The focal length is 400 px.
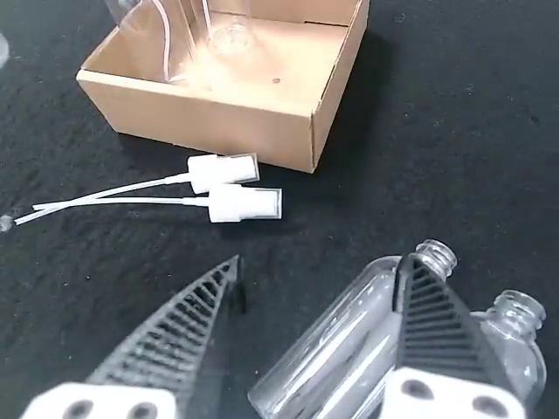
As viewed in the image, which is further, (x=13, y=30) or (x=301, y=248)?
(x=13, y=30)

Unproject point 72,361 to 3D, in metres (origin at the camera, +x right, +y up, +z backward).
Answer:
(-0.104, -0.080, -0.203)

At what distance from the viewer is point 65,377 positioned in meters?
0.20

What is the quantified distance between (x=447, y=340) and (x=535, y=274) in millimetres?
147

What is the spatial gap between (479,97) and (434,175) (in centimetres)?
7.3

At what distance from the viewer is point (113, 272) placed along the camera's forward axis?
0.22 m

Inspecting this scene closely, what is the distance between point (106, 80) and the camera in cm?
23.4

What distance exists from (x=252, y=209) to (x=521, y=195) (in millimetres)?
155

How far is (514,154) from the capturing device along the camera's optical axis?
0.24 m

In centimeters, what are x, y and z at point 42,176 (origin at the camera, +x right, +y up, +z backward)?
(-15.4, 2.0, -26.4)

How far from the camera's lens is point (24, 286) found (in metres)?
0.23

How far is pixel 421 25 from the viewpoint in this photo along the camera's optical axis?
0.30 metres

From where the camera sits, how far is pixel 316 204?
0.771 feet

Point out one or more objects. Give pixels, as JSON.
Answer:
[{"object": "uncapped bottle", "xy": [349, 350]}]

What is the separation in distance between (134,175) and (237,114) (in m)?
0.09

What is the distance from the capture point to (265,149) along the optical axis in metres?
0.24
